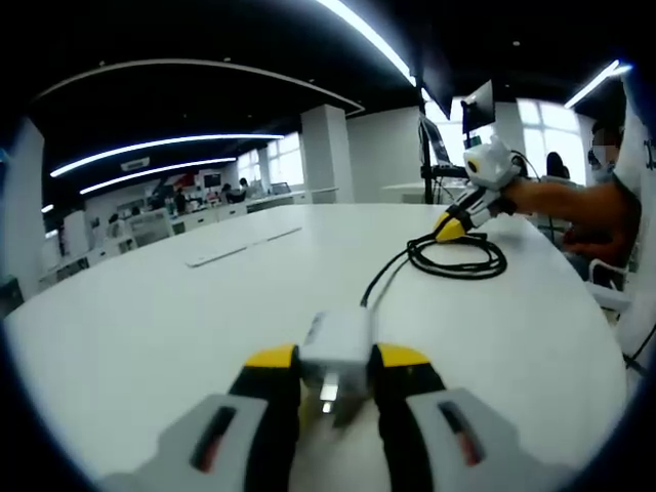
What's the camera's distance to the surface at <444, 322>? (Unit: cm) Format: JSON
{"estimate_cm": 14.7}
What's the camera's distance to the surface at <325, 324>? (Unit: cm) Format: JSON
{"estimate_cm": 10.8}
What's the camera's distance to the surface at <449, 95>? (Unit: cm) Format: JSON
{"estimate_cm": 83.8}
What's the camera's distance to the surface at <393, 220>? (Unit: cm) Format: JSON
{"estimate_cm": 54.0}
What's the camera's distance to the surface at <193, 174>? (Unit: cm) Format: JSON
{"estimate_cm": 572.2}
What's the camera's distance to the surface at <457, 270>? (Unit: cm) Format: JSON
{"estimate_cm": 22.0}
